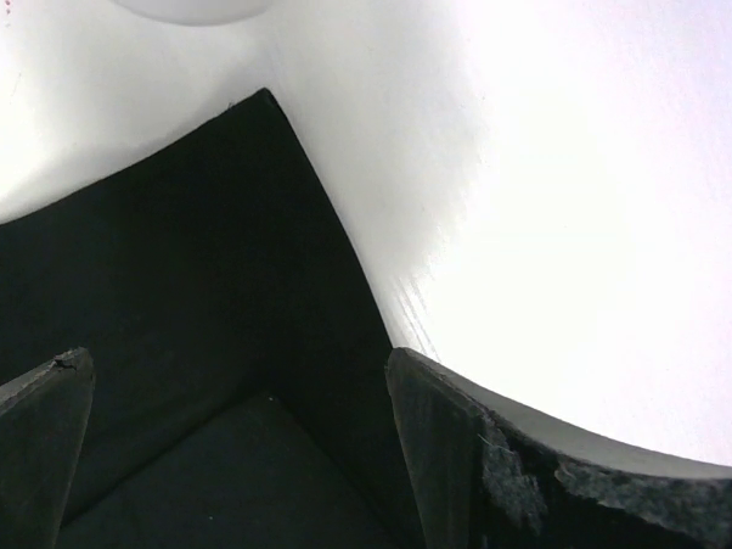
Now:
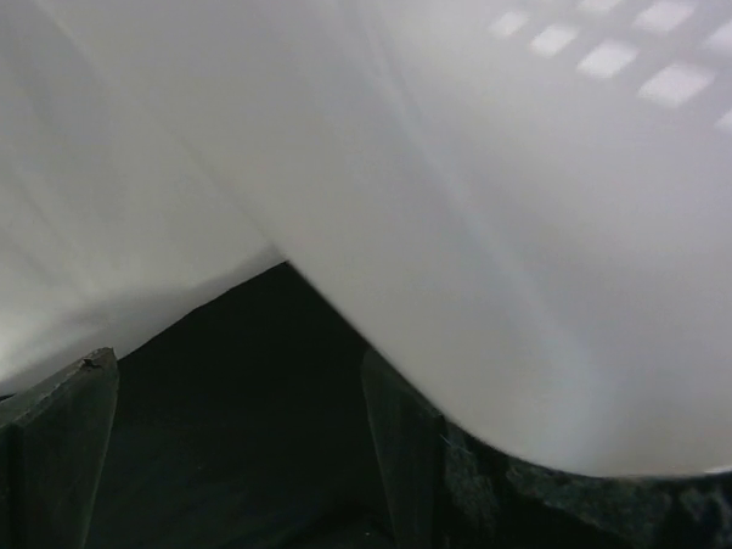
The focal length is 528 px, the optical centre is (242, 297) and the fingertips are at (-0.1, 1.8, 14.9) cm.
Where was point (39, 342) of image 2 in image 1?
[38, 182]
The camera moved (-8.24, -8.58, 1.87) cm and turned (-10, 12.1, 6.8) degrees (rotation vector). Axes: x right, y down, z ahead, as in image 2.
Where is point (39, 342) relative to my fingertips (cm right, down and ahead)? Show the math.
In image 1: (38, 182)
Lens distortion: small
Corrected for the turn = (38, 182) rotated by (10, -12.1, -6.8) degrees = (-142, 97)
Parallax in y = 97 - 342 = -245 px
Pixels from centre = 97 - 297 = -200 px
Depth = (focal length * move down - pixels from centre * move ahead) / parallax = (528 * (-8.58) - (-200) * 1.87) / (-245) = (-4530.24 - (-374)) / (-245) = -4156.24 / (-245) = 17.0 cm
Right of the camera = (x - centre x) * depth / focal length = (39 - 242) * 17.0 / 528 = -6.5 cm
Down from the camera = (y - centre y) * depth / focal length = (342 - 297) * 17.0 / 528 = 1.4 cm
Offset = (right, down, depth) - fingertips = (-6.5, 1.4, 17.0) - (-0.1, 1.8, 14.9) = (-6.4, -0.4, 2.1) cm
Between the fingers? no
